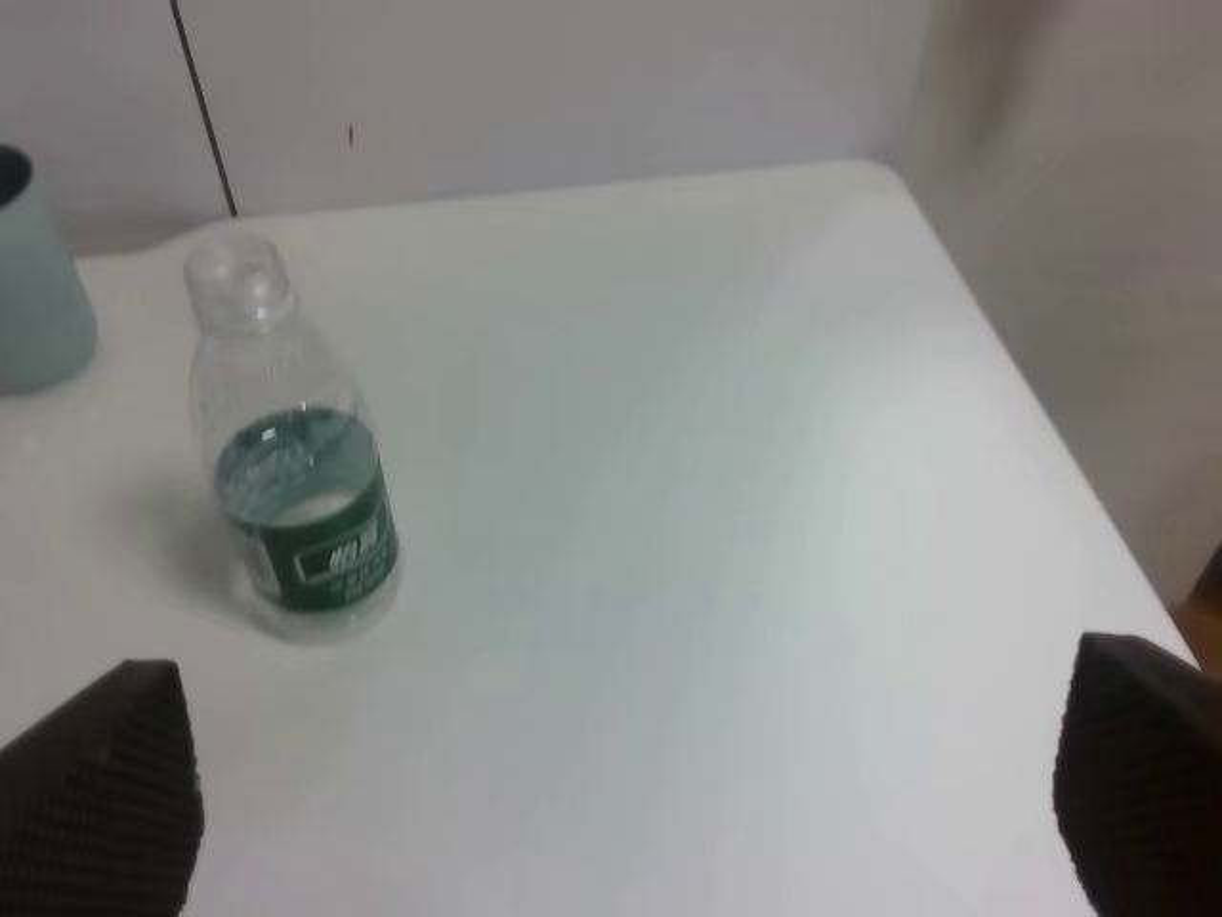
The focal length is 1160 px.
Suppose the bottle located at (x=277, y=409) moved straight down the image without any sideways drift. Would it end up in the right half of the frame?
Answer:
no
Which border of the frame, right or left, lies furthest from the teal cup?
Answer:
right
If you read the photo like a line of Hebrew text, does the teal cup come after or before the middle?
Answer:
after
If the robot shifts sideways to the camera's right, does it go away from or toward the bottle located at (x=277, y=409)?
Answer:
away from
